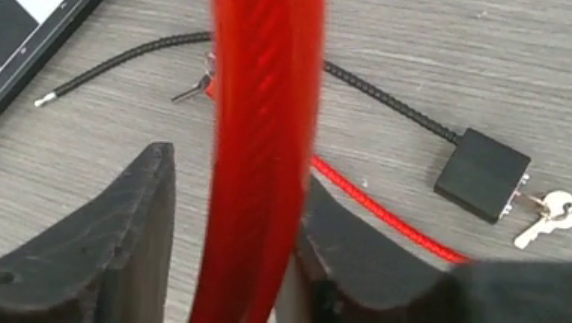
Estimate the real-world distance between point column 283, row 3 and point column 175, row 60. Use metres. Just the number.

0.303

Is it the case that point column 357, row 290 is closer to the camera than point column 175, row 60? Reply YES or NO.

YES.

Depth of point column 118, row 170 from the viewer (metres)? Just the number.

0.359

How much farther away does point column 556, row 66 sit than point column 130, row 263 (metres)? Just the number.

0.234

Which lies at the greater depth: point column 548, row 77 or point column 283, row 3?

point column 548, row 77

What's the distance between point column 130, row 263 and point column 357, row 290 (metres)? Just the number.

0.030

